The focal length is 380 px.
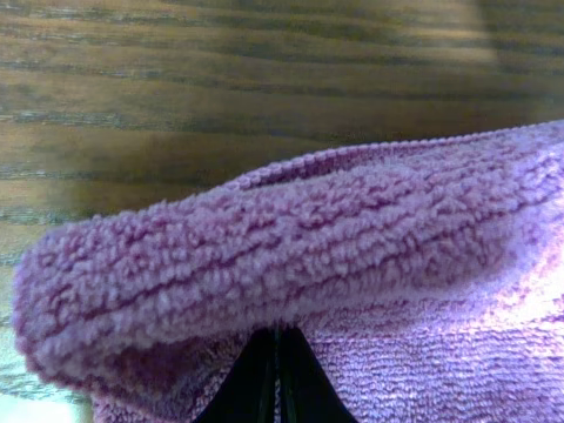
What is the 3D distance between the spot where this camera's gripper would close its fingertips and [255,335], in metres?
0.011

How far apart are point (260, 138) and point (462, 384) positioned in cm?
8.7

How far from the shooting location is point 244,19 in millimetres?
90

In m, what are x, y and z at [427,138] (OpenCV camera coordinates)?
(0.039, -0.020, 0.103)

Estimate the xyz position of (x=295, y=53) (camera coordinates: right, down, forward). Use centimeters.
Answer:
(0.3, -3.9, 9.4)

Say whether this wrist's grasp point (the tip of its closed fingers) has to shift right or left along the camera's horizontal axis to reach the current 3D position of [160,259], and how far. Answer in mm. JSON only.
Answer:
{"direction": "left", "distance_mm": 20}

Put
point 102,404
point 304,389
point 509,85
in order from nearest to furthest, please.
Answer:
point 304,389
point 102,404
point 509,85

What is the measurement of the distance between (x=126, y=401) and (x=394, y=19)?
0.111m

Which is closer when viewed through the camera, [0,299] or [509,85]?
[0,299]

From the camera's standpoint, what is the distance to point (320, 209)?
75 millimetres

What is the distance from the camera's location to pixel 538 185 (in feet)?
0.266

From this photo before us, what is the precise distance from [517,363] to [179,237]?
0.102 metres

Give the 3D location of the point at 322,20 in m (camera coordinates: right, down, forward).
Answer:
(0.010, -0.047, 0.094)

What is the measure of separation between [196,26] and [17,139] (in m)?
0.048

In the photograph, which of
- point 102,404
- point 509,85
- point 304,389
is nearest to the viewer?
point 304,389

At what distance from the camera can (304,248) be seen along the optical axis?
72mm

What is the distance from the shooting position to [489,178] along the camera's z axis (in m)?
0.082

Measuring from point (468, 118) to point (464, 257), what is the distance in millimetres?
46

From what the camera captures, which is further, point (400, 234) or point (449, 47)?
point (449, 47)

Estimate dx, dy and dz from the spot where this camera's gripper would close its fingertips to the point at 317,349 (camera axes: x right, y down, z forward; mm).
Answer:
(12, 1, 1)

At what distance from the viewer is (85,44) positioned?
83 mm

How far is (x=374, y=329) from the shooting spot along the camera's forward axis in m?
0.097

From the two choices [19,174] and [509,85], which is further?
[509,85]

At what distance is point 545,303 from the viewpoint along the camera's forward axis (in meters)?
0.101

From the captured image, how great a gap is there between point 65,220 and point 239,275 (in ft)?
0.149

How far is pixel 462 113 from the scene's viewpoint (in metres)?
0.105
